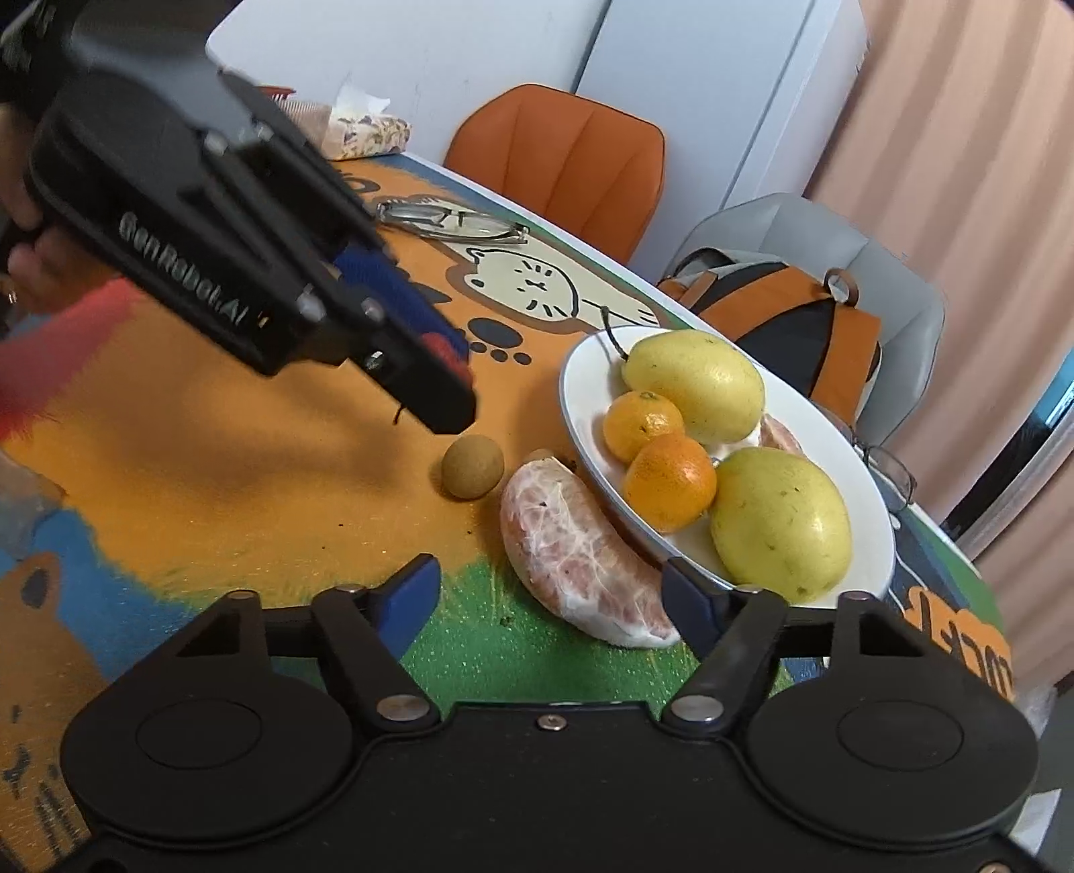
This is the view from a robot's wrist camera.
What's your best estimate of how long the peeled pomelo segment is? 8.3 centimetres
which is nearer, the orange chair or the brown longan The brown longan
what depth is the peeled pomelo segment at 17.7 centimetres
